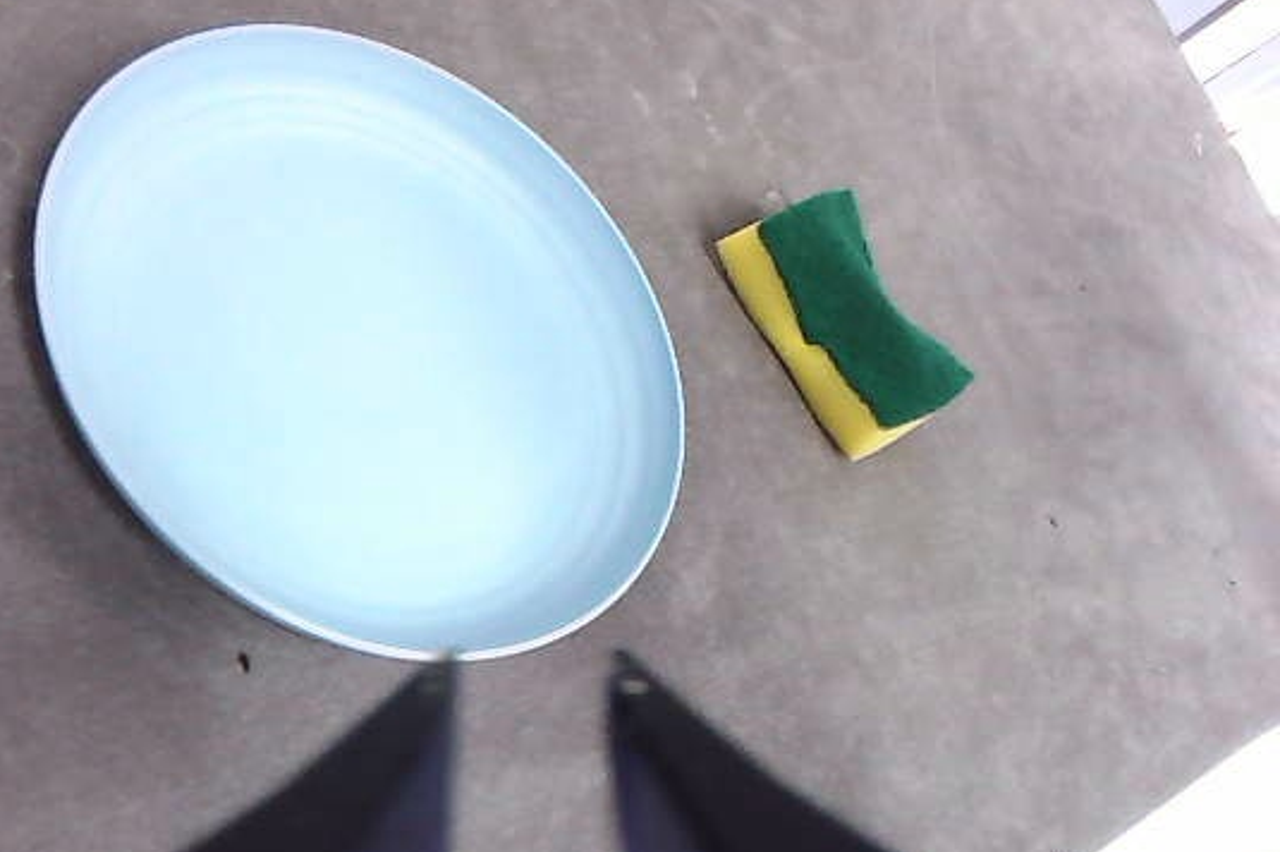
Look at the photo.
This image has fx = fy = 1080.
<question>will need to grip the plate, how wide is it</question>
<answer>201 mm</answer>
<question>From where the camera stands, is the plate or the cloth closer?</question>
<answer>The plate</answer>
<question>how far the cloth at (848, 321) from the plate at (350, 333)</question>
<answer>211 mm</answer>
